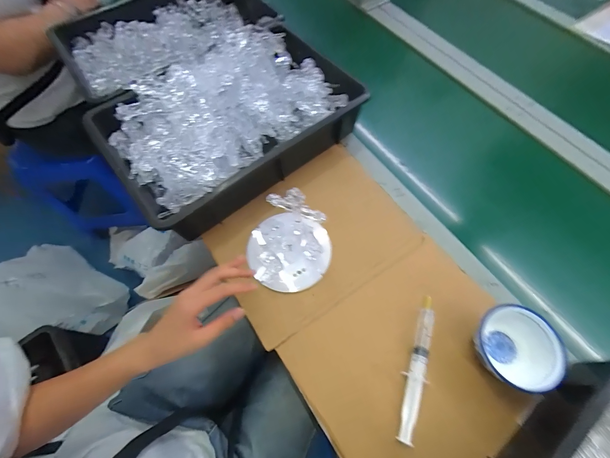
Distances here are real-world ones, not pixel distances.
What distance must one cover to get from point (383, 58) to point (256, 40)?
2.726ft

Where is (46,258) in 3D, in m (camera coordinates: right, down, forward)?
(-1.101, 0.125, 1.168)

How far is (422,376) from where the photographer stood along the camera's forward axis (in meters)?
0.354

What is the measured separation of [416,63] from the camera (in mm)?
1020

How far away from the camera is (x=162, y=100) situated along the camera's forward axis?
435 mm

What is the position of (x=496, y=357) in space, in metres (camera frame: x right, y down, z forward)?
(0.260, 0.175, 0.374)

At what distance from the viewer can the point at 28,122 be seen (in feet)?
2.549

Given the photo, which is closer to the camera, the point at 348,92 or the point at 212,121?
the point at 212,121

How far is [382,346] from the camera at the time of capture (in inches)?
15.02

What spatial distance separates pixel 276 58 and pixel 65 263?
1247mm

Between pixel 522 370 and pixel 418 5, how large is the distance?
101.9 centimetres

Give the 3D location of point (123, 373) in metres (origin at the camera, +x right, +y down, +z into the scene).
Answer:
(-0.204, 0.163, 0.310)

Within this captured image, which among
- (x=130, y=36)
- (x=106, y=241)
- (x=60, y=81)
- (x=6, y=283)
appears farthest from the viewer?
(x=106, y=241)

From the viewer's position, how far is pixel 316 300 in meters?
0.411

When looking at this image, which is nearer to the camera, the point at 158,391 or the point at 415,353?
the point at 415,353

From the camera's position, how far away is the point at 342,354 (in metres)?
0.380

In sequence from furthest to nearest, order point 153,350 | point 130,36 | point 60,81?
point 60,81 > point 130,36 > point 153,350

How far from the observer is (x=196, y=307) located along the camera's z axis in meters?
0.303

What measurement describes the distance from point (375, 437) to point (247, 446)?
20.2cm

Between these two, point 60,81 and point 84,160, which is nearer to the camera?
point 60,81

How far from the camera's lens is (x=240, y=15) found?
65.8cm

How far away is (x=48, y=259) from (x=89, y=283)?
27.9 centimetres

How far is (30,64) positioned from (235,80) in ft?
1.810
